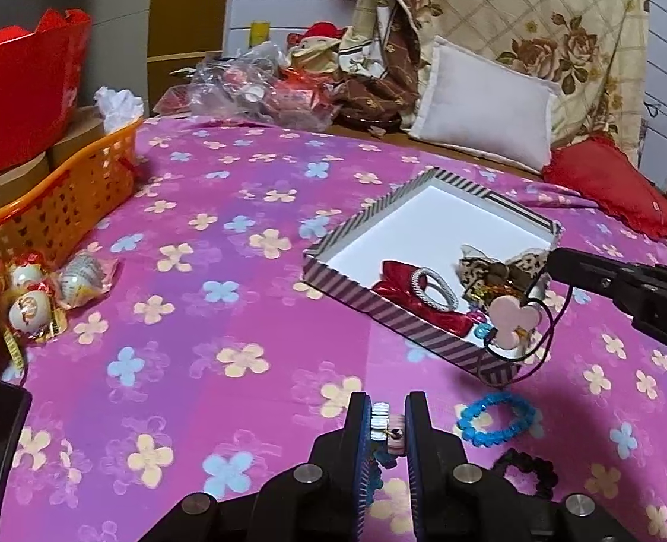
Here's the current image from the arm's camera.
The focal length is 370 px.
1. How far away from the viewer does the black scrunchie at (x=527, y=469) sit?
219 mm
2. How big is the depth gap between the red cushion at (x=610, y=190) and the striped box at (x=328, y=273)?
334 mm
3. Estimate the distance from the camera to the white pillow at (x=485, y=107).
868 mm
4. Quick one: point (x=280, y=166) or point (x=216, y=335), which is farther out from the camera?
point (x=280, y=166)
